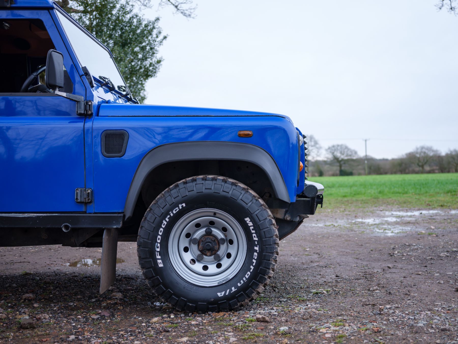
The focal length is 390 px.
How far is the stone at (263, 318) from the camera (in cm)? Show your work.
Opposite edges: (255, 318), (269, 319)
Physical span ≈ 10.9 cm
Span in the image = √((269 − 255)² + (319 − 318)²) = 14 px
Distance = focal length × physical span / span in the image = 390 × 10.9 / 14 = 303.6 cm
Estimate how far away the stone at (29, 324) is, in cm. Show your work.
Opposite edges: (20, 324), (35, 323)
Physical span ≈ 11.8 cm
Span in the image = √((35 − 20)² + (324 − 323)²) = 15 px
Distance = focal length × physical span / span in the image = 390 × 11.8 / 15 = 306.8 cm
